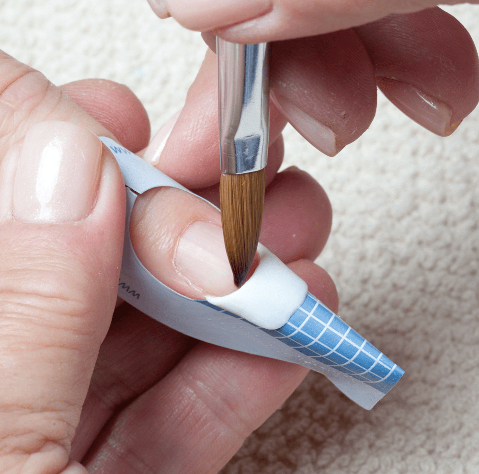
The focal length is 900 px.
Which object has the greater depth, the nail form @ (x=241, y=333) or the brown brush bristle @ (x=241, y=219)? the nail form
Tell me the distance from the viewpoint to the nail art brush. No need to be exact. 12 centimeters
Can you measure the nail art brush @ (x=243, y=146) to the brown brush bristle @ (x=241, y=219)? No need to be exact. 1 centimeter
